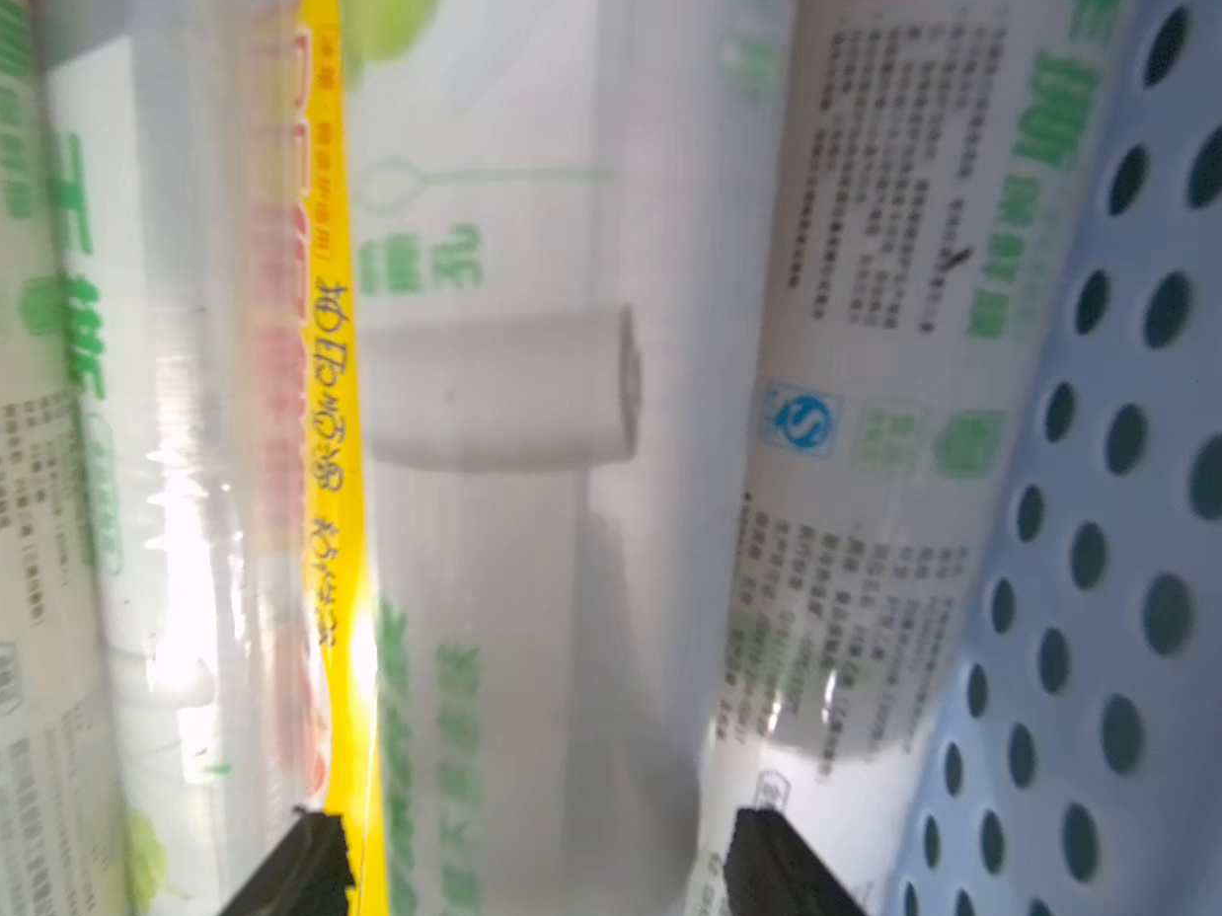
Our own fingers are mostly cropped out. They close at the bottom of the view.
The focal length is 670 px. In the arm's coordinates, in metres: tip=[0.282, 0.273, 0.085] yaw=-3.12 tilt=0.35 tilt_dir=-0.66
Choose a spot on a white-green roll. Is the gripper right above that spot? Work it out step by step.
White-green roll: at (511, 570)
Where the gripper would land: (549, 868)
Offset right in the image ≈ -0.002 m
Offset up in the image ≈ 0.047 m
Image right, in the arm's axes = (cos(yaw), sin(yaw)) = (cos(-3.12), sin(-3.12)) = (-1.000, -0.022)
Image up, in the arm's axes = (-sin(yaw), cos(yaw)) = (0.022, -1.000)
Move = offset right * image right + offset up * image up = -0.002 * (-1.000, -0.022) + 0.047 * (0.022, -1.000) = (0.003, -0.047) m
Target = tip + move = (0.282, 0.273) + (0.003, -0.047) = (0.285, 0.226) m
Length of the move = sqrt(0.003^2 + (-0.047)^2) = 0.047 m
Lined up (within 0.02 m)? 0.047 >= 0.02, so no
